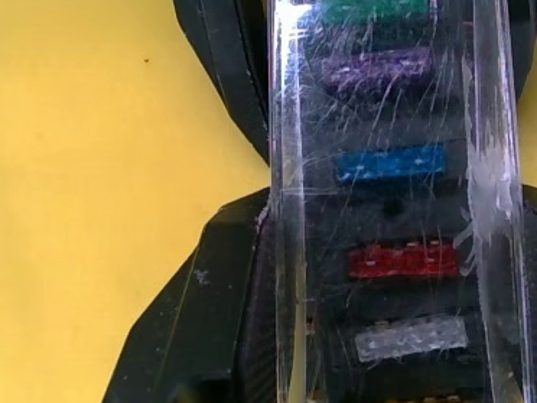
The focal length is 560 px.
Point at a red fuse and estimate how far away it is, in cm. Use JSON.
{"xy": [419, 260], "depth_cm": 9.2}
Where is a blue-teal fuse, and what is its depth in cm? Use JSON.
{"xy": [358, 166], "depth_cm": 9.4}
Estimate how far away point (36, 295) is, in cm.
14.1
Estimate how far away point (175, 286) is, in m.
0.069
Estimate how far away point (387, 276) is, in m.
0.092
